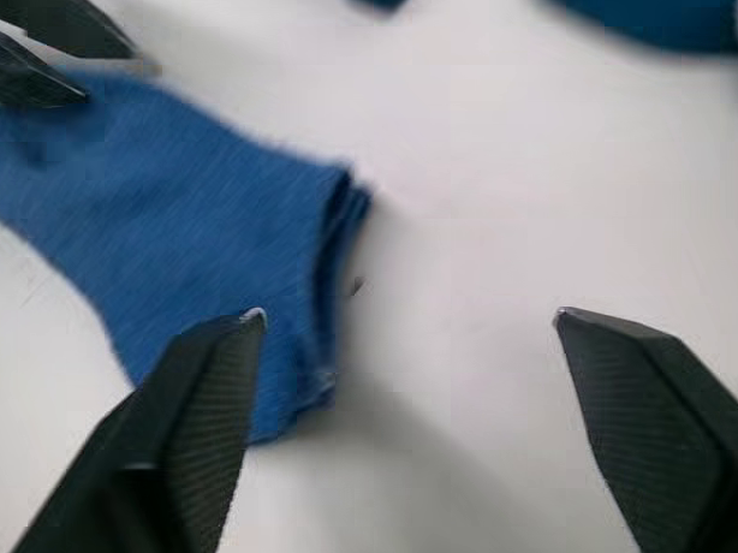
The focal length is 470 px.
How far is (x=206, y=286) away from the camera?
15.2 cm

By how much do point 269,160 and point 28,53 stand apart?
11.6 cm

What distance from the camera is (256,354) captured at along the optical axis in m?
0.094

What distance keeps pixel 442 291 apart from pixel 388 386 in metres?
0.032

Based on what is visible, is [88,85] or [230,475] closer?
[230,475]

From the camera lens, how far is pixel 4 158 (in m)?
0.192

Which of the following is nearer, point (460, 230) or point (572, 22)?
point (460, 230)

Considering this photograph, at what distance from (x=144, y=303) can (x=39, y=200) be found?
70 millimetres

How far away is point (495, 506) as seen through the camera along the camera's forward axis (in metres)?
0.109

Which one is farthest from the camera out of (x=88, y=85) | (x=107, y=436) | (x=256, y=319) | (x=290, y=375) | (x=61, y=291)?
(x=88, y=85)

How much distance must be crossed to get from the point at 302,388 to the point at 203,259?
0.058 metres

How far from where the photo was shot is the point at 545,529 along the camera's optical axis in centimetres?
10.0

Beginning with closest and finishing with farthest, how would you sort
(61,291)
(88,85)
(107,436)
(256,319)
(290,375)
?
(107,436), (256,319), (290,375), (61,291), (88,85)

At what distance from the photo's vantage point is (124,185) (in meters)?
0.173

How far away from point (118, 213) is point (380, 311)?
0.106 metres

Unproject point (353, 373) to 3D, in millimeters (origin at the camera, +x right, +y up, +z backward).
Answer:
(-4, -27, -133)

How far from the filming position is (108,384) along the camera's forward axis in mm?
147

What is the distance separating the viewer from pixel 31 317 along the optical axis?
0.166 meters

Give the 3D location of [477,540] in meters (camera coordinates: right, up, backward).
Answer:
(0.025, -0.061, -0.106)

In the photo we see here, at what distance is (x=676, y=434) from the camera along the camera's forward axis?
0.064 meters

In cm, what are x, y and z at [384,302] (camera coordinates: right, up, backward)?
(0.4, -0.8, -14.1)

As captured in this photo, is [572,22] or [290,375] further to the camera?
[572,22]

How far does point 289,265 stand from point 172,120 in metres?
0.087
